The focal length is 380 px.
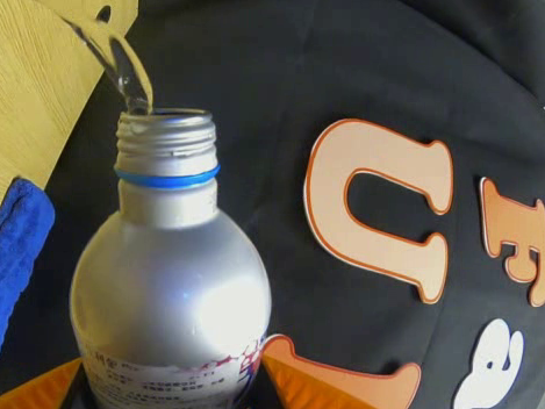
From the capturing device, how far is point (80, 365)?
113 millimetres

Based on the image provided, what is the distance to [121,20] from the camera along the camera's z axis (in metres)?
0.43

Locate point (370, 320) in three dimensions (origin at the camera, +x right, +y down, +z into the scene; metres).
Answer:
(0.141, 0.174, 0.478)

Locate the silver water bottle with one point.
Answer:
(172, 302)

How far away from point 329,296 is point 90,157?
379 mm

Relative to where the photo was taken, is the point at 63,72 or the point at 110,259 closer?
the point at 110,259

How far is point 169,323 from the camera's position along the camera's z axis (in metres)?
0.08

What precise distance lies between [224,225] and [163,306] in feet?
0.09

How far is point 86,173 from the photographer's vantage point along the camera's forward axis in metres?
0.44

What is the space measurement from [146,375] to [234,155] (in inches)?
16.63

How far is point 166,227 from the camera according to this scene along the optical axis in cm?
8.5

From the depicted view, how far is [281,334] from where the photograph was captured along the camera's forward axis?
0.44 m

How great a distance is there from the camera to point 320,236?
477 millimetres

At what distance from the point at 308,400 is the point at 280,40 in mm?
545

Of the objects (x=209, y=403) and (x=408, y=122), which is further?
(x=408, y=122)

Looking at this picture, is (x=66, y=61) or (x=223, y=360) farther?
(x=66, y=61)

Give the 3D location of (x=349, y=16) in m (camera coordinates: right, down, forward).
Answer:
(0.149, -0.344, 0.544)

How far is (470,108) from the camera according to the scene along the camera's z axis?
596 millimetres
